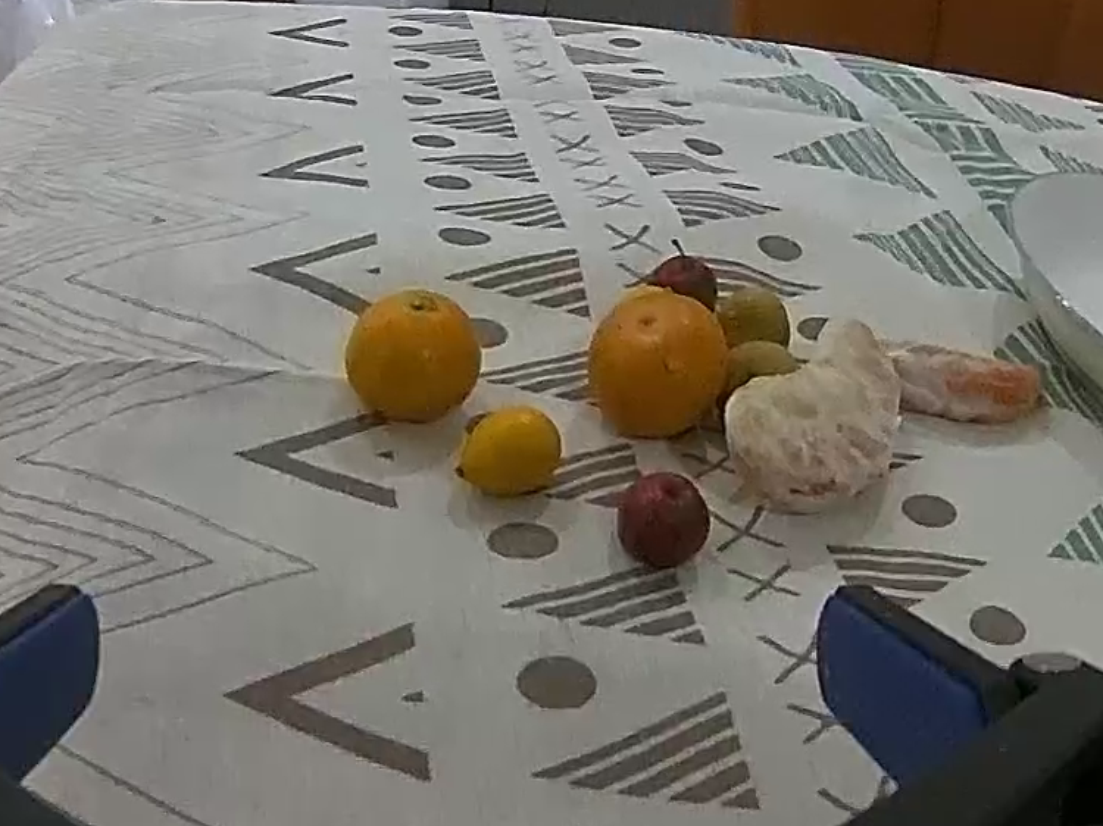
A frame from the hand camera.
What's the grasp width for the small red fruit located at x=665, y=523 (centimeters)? Close to 2.4cm.
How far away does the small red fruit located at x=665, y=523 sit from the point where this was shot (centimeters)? The small red fruit located at x=665, y=523 sits about 27.9cm away.
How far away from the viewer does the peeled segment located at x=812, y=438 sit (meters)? About 0.298m from the camera.
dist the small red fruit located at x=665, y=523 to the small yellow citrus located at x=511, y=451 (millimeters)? Straight line: 46mm.
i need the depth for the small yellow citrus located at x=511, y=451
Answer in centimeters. Around 29.5cm.
